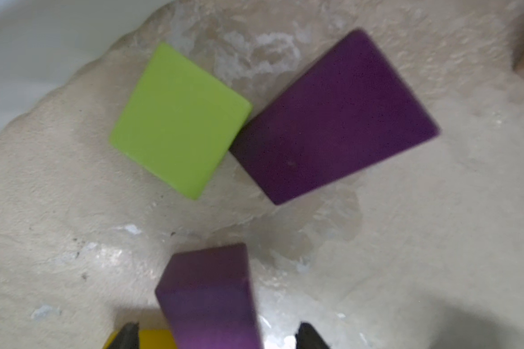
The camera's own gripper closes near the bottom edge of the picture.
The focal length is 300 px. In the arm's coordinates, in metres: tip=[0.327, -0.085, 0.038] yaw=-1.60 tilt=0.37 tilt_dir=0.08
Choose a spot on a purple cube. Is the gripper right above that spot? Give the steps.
Purple cube: at (204, 295)
Spot straight below the gripper: (219, 331)
Gap right in the image ≈ -0.004 m
Gap up in the image ≈ 0.013 m
Image right, in the arm's axes = (cos(yaw), sin(yaw)) = (cos(-1.60), sin(-1.60)) = (-0.029, -1.000)
Image up, in the arm's axes = (-sin(yaw), cos(yaw)) = (1.000, -0.029)
Move = gap right × image right + gap up × image up = -0.004 × (-0.029, -1.000) + 0.013 × (1.000, -0.029) = (0.013, 0.004) m
New position = tip + move = (0.327, -0.085) + (0.013, 0.004) = (0.340, -0.081) m
Distance to move = √(0.013² + 0.004²) = 0.014 m
Lined up (within 0.02 m)? 0.014 < 0.02, so yes
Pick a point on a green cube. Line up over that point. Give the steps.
Green cube: at (183, 116)
Spot straight below the gripper: (219, 331)
Gap right in the image ≈ -0.009 m
Gap up in the image ≈ 0.064 m
Image right, in the arm's axes = (cos(yaw), sin(yaw)) = (cos(-1.60), sin(-1.60)) = (-0.029, -1.000)
Image up, in the arm's axes = (-sin(yaw), cos(yaw)) = (1.000, -0.029)
Move = gap right × image right + gap up × image up = -0.009 × (-0.029, -1.000) + 0.064 × (1.000, -0.029) = (0.064, 0.007) m
New position = tip + move = (0.327, -0.085) + (0.064, 0.007) = (0.391, -0.078) m
Distance to move = √(0.064² + 0.007²) = 0.064 m
Lined up to begin with (within 0.02 m)? 0.064 ≥ 0.02, so no
